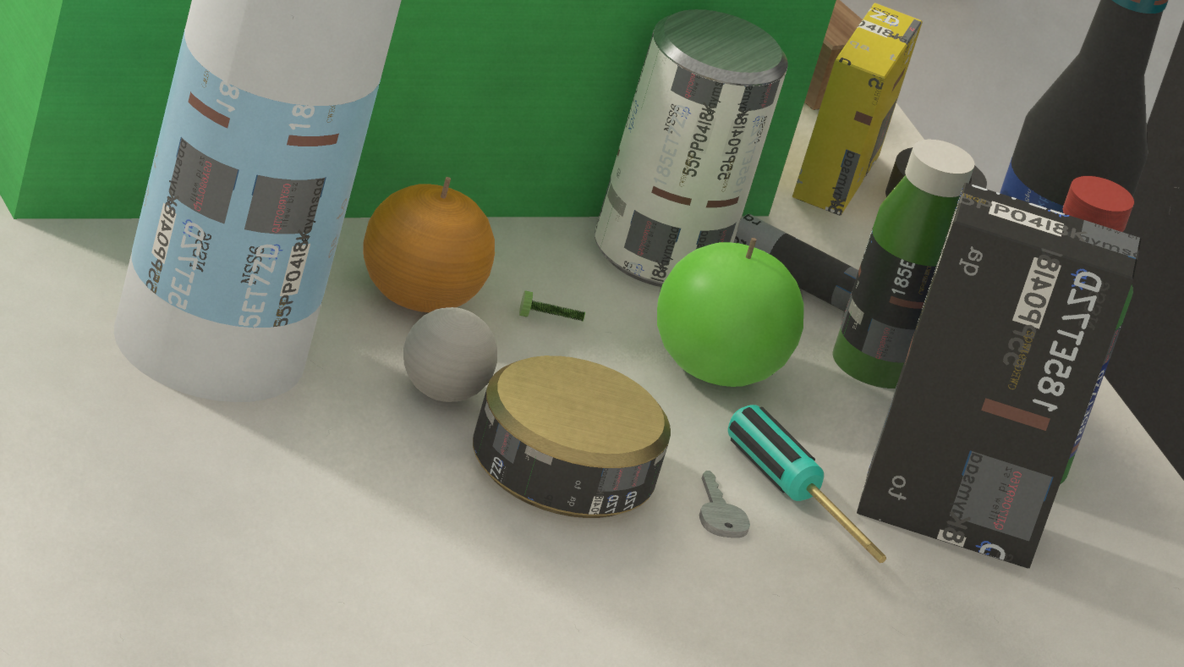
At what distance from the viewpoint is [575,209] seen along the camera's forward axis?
97.77 inches

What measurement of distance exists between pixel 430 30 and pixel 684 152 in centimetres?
13.4

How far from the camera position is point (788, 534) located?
229.0 cm

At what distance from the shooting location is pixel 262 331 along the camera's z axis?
225.1cm

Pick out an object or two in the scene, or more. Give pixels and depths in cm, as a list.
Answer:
- box (857, 108): 252.5 cm
- screwdriver (787, 464): 230.8 cm

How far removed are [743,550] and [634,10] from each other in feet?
0.98

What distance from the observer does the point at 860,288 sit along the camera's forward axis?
240.8 cm

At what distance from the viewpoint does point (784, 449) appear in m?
2.31

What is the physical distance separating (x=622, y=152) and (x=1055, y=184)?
21.3 centimetres

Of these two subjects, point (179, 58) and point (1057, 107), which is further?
point (1057, 107)

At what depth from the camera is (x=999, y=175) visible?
4.48 m

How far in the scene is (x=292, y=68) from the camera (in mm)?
2178

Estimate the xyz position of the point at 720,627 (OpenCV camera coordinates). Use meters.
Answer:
(0.056, 0.128, 2.212)

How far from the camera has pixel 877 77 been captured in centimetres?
251.4

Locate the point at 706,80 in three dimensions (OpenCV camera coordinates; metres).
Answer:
(0.054, -0.118, 2.387)

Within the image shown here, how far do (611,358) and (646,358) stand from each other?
1.8cm
